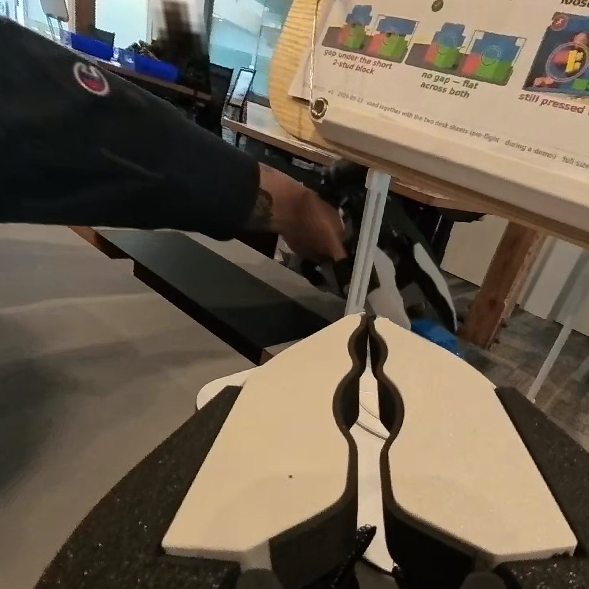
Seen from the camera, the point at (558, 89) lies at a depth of 7.7 in.
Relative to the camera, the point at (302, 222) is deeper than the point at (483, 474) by 12.0 in.
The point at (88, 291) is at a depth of 14.2 in.
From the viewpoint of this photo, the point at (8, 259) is 15.1 in away.
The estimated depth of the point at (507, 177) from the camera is 7.2 in.
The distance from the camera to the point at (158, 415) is 9.5 in.
